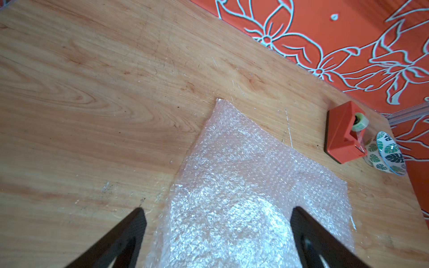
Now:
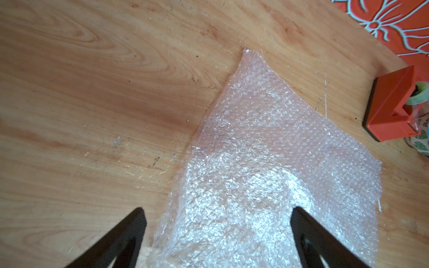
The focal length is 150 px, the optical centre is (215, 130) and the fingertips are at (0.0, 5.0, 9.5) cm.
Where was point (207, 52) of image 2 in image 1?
[186, 103]
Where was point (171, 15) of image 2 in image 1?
[156, 78]
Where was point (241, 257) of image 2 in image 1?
out of view
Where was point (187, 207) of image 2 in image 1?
[172, 244]
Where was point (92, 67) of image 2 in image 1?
[88, 124]
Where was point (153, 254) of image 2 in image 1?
out of view
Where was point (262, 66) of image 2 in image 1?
[232, 111]
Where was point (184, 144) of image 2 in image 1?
[168, 183]
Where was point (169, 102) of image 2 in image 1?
[154, 147]
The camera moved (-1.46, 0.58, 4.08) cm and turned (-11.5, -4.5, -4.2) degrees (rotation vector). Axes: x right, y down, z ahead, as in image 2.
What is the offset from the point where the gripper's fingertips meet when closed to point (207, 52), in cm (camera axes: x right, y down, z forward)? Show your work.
Same point in image 1: (186, 103)
Lens distortion: small, but non-square pixels can throw off triangulation
Depth by eye ≈ 23.4 cm
Right of the camera ≈ -1.3 cm
Down from the camera ≈ -11.4 cm
From the fingertips = (right, down, depth) - fingertips = (-1.3, -11.4, 23.4) - (0.0, 5.0, 9.5) = (-1.3, -16.4, 13.9) cm
Is that point where the fingertips would close? no
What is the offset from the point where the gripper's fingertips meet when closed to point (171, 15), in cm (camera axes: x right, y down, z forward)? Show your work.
Same point in image 1: (156, 78)
Lens distortion: small, but non-square pixels can throw off triangulation
Depth by eye ≈ 22.3 cm
Right of the camera ≈ -6.5 cm
Down from the camera ≈ -16.0 cm
From the fingertips = (right, down, depth) - fingertips = (-6.5, -16.0, 22.3) - (0.0, 5.0, 9.5) = (-6.5, -21.0, 12.8) cm
Is that point where the fingertips would close? no
